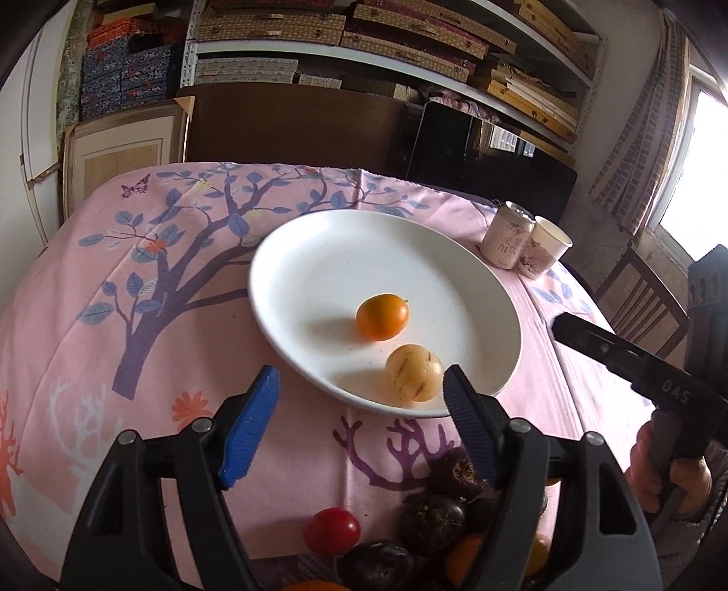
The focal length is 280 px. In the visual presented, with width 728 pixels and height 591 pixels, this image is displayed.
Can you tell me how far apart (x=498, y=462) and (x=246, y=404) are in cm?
7.8

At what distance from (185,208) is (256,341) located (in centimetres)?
23.8

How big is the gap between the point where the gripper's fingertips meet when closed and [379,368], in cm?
8.2

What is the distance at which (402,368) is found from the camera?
0.172 metres

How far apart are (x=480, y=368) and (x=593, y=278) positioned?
1445 millimetres

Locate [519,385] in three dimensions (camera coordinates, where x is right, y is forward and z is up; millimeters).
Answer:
(155, 233, -84)

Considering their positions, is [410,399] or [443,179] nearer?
[410,399]

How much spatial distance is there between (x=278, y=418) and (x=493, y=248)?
358mm

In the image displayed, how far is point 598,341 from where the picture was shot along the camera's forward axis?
0.375ft

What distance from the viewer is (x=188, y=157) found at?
80.9 cm

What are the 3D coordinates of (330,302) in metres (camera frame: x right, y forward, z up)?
(-0.027, 0.249, -0.003)

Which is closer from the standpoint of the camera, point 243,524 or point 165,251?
point 243,524

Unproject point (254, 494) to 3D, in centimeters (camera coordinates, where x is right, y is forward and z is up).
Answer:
(-6.2, 12.6, -11.5)

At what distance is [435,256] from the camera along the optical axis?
1.076ft

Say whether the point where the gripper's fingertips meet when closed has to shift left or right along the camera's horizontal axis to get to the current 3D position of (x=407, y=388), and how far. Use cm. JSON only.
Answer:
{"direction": "right", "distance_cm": 3.0}

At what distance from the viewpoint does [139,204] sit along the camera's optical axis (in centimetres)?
29.4

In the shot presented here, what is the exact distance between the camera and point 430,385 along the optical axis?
0.567 feet

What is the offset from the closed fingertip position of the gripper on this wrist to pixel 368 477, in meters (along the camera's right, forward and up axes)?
(0.005, 0.021, -0.078)

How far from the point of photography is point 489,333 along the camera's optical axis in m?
0.254

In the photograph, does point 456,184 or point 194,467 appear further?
point 456,184

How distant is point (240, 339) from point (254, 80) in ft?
3.426

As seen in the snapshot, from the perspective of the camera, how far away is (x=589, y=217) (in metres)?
1.077

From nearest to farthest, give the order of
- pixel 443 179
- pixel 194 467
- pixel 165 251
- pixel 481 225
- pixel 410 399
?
pixel 194 467 < pixel 410 399 < pixel 165 251 < pixel 481 225 < pixel 443 179

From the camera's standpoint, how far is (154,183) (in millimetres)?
335

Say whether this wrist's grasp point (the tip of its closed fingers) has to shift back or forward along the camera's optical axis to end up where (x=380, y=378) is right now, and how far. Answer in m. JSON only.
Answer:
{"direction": "forward", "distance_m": 0.072}

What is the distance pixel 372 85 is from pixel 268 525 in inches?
49.76

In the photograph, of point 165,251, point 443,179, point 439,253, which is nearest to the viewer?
point 165,251
